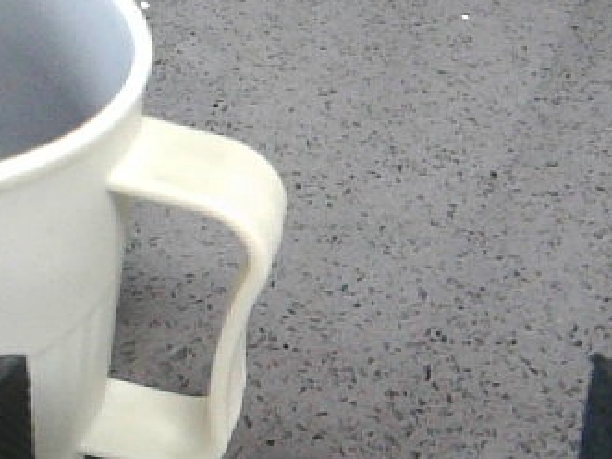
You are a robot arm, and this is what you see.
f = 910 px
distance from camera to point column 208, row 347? 228 mm from the camera.
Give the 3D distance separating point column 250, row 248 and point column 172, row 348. It comes to 89 mm.
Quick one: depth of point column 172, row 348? Estimated at 226 mm.
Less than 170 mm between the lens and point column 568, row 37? No.
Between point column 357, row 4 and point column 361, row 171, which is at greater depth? I think point column 357, row 4.
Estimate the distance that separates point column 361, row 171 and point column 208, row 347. I'd say 90 mm.
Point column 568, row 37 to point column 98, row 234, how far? roughly 292 mm
